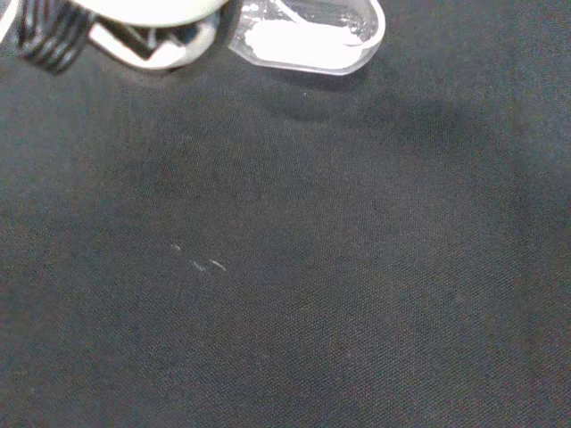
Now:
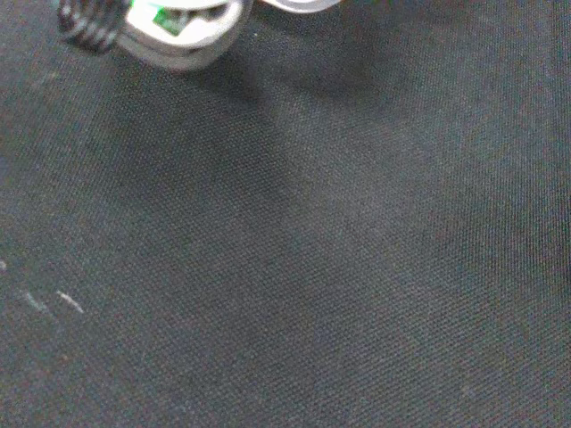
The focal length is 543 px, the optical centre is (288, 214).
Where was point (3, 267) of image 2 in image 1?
[178, 249]
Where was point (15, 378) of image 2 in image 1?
[194, 307]
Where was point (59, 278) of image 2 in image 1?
[209, 252]
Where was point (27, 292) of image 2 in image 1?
[193, 262]
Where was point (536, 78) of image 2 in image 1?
[502, 92]
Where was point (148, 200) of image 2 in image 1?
[252, 203]
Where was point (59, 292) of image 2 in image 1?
[211, 260]
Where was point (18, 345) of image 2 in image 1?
[193, 290]
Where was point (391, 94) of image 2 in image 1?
[399, 118]
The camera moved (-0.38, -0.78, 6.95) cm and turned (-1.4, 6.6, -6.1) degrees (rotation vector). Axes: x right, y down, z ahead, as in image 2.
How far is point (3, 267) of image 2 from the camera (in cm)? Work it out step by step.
Same point in image 1: (178, 249)
Lens distortion: small
Without the rotation = (178, 249) rotated by (1.4, -6.6, 6.1) degrees = (109, 221)
Disparity in x = 109 - 3 = 106 px
Pixels from centre = 109 - 288 = -179 px
Depth = (focal length * move right - pixels from centre * move ahead) / disparity = (543 * (-0.38) - (-179) * 6.95) / 106 = (-206.34 - (-1244.05)) / 106 = 1037.71 / 106 = 9.8 cm
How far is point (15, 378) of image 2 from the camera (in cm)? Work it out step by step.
Same point in image 1: (194, 307)
Lens distortion: small
Without the rotation = (194, 307) rotated by (1.4, -6.6, 6.1) degrees = (120, 282)
Disparity in x = 120 - 15 = 105 px
Pixels from centre = 120 - 288 = -168 px
Depth = (focal length * move right - pixels from centre * move ahead) / disparity = (543 * (-0.38) - (-168) * 6.95) / 105 = (-206.34 - (-1167.6)) / 105 = 961.26 / 105 = 9.2 cm
